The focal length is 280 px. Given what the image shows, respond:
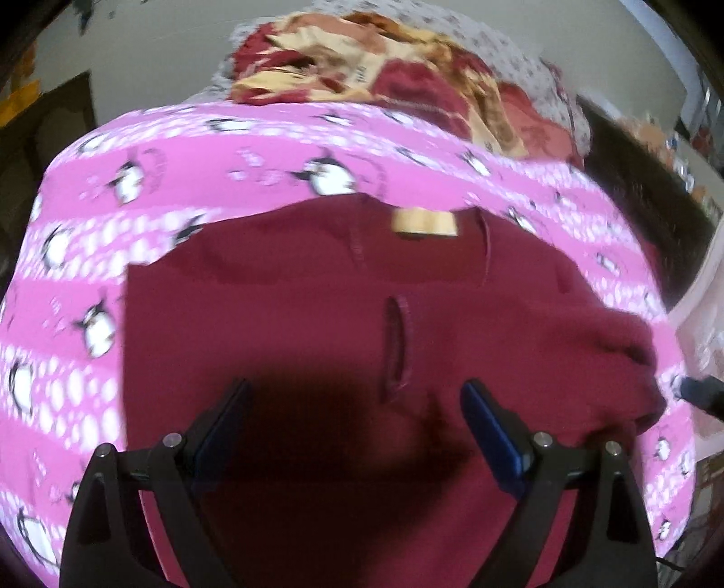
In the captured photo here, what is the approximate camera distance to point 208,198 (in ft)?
0.610

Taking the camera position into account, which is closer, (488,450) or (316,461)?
(488,450)

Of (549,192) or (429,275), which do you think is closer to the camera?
(429,275)

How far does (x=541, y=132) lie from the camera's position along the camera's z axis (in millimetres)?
589

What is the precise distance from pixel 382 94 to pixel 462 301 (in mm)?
577

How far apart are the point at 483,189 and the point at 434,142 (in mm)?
121

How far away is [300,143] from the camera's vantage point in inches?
8.15

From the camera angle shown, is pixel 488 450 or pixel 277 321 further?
pixel 277 321

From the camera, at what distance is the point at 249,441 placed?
0.120 metres

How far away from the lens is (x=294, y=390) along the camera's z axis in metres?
0.138

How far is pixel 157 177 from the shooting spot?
0.175m

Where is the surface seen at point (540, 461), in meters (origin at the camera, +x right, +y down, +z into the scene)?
(0.052, 0.045, 0.057)

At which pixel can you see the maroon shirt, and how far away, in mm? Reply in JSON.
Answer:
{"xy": [294, 325], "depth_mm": 163}

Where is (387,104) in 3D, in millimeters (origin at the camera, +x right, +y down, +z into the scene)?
(47, -322, 365)

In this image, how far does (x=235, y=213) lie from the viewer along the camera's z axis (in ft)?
0.627

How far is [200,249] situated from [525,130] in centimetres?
88.0

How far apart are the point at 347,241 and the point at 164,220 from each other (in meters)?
0.153

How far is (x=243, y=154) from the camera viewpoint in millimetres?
189

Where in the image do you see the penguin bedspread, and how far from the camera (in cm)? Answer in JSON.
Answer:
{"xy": [180, 149], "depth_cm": 17.8}
